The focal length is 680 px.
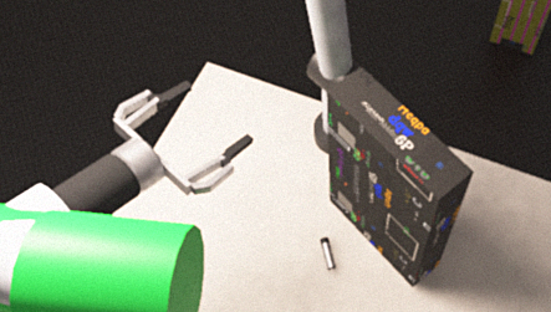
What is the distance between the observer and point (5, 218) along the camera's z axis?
67.1 centimetres

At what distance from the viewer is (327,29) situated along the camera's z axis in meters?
0.842

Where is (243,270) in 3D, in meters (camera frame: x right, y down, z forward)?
(-0.047, 0.171, 1.027)

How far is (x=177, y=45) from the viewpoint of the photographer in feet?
7.986

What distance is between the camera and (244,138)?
31.89 inches

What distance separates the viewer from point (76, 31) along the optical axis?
8.181 feet

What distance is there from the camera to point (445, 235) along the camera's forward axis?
88.6cm

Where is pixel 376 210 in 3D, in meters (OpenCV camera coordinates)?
(0.138, 0.075, 0.919)

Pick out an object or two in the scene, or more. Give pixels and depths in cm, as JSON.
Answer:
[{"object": "box", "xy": [392, 175], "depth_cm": 79.8}]

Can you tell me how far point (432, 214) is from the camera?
76.8 centimetres

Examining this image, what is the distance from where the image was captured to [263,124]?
115.1cm
